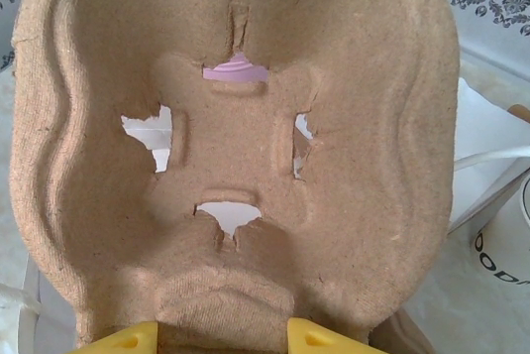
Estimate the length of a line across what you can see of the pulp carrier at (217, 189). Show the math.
True span ≈ 10.1 cm
Edges: (10, 189), (451, 189)
Span in pixels = 451 - 10 = 441 px
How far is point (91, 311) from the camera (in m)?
0.091
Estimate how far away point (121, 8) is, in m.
0.102
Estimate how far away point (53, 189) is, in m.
0.089
